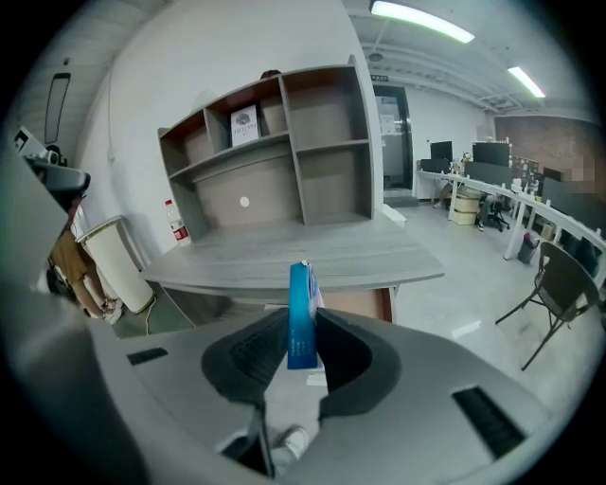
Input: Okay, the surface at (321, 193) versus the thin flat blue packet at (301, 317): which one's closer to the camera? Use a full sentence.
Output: Between the surface at (321, 193) and the thin flat blue packet at (301, 317), the one closer to the camera is the thin flat blue packet at (301, 317).
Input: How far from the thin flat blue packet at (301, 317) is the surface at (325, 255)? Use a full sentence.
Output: The direct distance between the surface at (325, 255) and the thin flat blue packet at (301, 317) works out to 24.5 cm.
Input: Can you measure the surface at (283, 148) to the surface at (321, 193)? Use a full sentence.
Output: The distance of the surface at (283, 148) from the surface at (321, 193) is about 25.1 cm.
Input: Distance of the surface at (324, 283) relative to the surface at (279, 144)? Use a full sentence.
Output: The real-world distance between the surface at (279, 144) and the surface at (324, 283) is approximately 55.8 cm.
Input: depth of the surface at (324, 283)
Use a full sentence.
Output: From the viewpoint of this photo, the surface at (324, 283) is 26.0 cm away.
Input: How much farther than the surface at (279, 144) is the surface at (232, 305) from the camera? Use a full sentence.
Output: Behind the surface at (279, 144), at a greater camera distance, sits the surface at (232, 305), by 25.7 cm.
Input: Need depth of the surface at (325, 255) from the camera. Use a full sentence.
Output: The z-distance from the camera to the surface at (325, 255) is 34.3 cm.
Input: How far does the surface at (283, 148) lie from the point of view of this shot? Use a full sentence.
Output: In this image, the depth of the surface at (283, 148) is roughly 52.5 cm.
